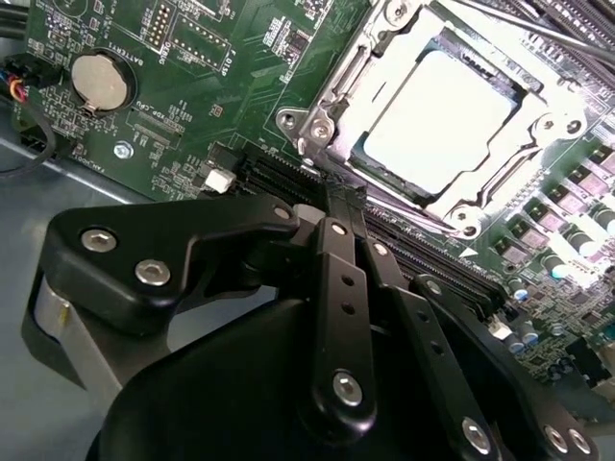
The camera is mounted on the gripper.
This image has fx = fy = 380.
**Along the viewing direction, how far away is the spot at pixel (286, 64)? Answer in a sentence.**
Along the camera's viewing axis, the spot at pixel (286, 64) is 5.4 in out.

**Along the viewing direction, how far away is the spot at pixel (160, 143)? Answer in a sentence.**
Along the camera's viewing axis, the spot at pixel (160, 143) is 6.1 in out.

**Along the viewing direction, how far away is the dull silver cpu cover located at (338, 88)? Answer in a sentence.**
Along the camera's viewing axis, the dull silver cpu cover located at (338, 88) is 5.3 in out.

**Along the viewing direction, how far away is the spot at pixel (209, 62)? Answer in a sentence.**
Along the camera's viewing axis, the spot at pixel (209, 62) is 5.4 in out.

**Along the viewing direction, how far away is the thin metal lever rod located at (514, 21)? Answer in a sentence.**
Along the camera's viewing axis, the thin metal lever rod located at (514, 21) is 4.9 in out.

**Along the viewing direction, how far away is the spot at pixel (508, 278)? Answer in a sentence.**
Along the camera's viewing axis, the spot at pixel (508, 278) is 7.2 in out.

